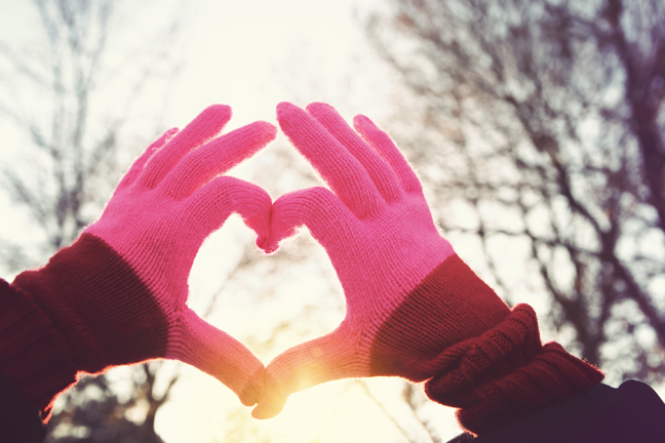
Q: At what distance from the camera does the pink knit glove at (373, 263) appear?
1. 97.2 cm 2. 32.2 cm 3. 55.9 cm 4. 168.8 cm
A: 2
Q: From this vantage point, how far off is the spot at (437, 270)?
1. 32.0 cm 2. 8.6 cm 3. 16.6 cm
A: 1
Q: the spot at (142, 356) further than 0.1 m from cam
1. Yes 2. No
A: 1
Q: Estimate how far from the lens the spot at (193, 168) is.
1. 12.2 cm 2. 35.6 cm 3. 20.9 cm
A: 2
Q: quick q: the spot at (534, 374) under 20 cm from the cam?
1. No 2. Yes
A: 1
